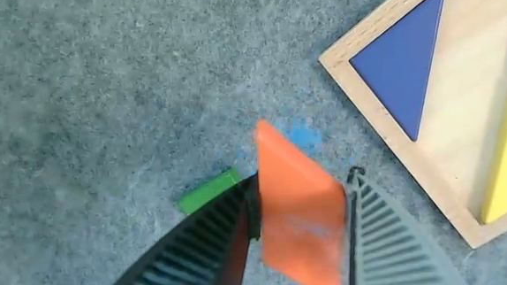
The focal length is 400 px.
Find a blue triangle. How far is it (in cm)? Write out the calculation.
Location: (394, 65)
Edge pixels: (360, 51), (430, 64)
Size in pixels = √((430 − 360)² + (64 − 51)²) = 71 px
Actual size ≈ 3.0 cm
Depth = focal length × actual size ÷ size in pixels = 400 × 3.0 ÷ 71 = 16.9 cm
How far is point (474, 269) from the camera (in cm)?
20.4
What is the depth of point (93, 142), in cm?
21.8
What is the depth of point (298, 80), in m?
0.192
